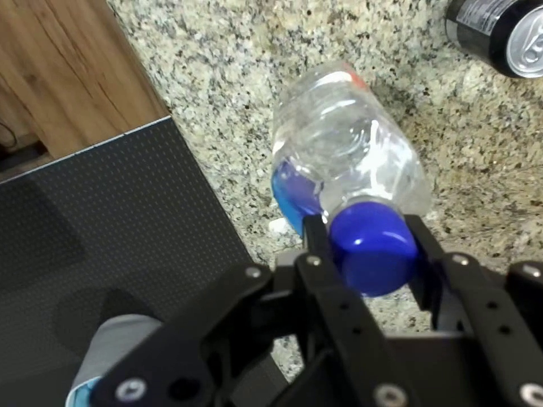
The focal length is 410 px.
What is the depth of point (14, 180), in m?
1.43
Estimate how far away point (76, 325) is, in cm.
183.1
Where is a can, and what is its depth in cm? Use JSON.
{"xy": [517, 33], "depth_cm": 31.2}
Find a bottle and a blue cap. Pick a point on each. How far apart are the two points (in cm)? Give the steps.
Bottle: at (349, 178), depth ≈ 17.4 cm
Blue cap: at (371, 239), depth ≈ 14.1 cm
Offset across the image ≈ 2.3 cm
Depth offset = 17.4 - 14.1 = 3.3 cm
Straight-line distance = √(offset across the image² + depth offset²) = √(2.3² + 3.3²) = 4.0 cm
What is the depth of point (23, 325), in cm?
180.9
